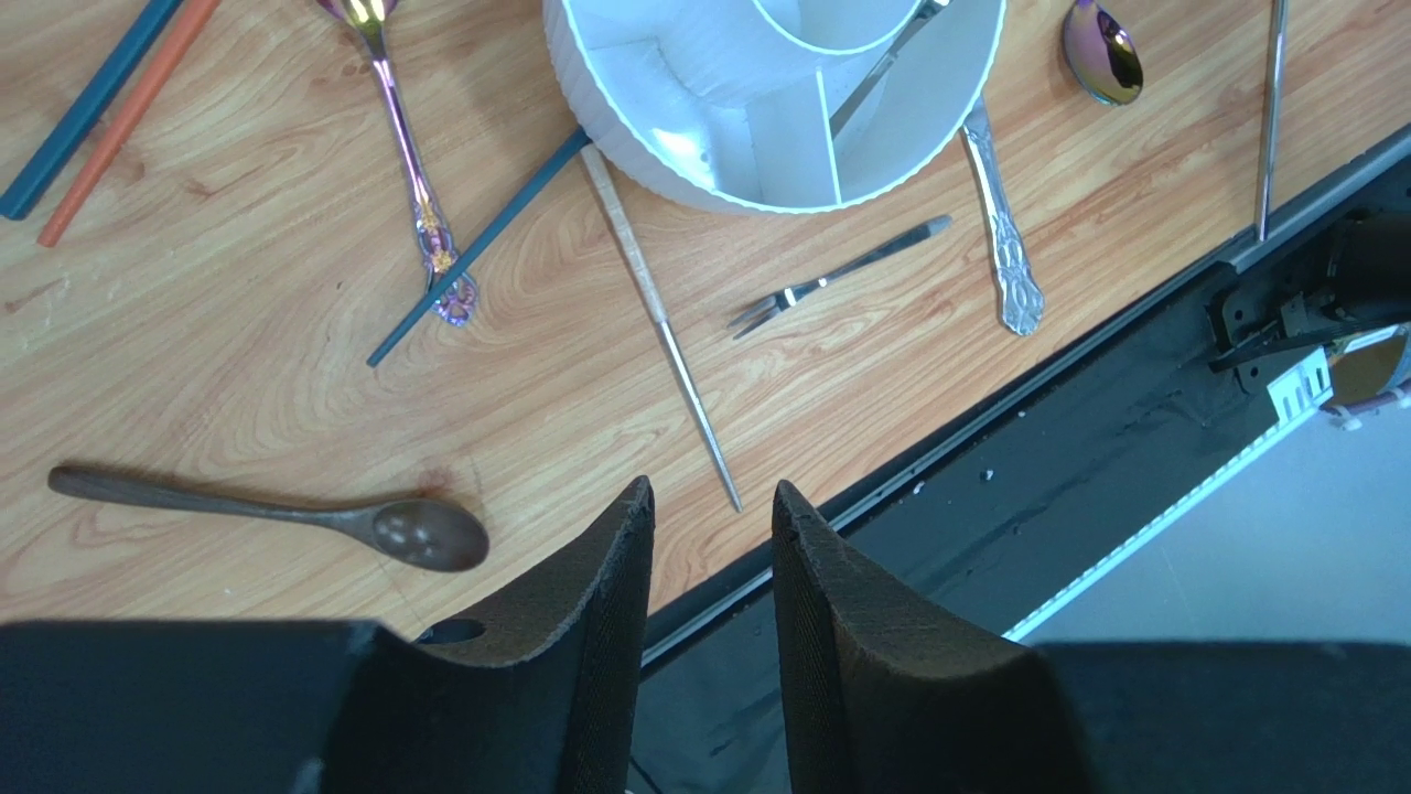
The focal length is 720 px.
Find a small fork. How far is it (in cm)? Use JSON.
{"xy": [776, 301], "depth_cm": 33.6}
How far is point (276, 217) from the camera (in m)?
0.27
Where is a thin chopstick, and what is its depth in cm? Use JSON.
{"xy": [56, 150], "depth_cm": 24.8}
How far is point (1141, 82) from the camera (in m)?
0.35
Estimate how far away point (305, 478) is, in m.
0.30
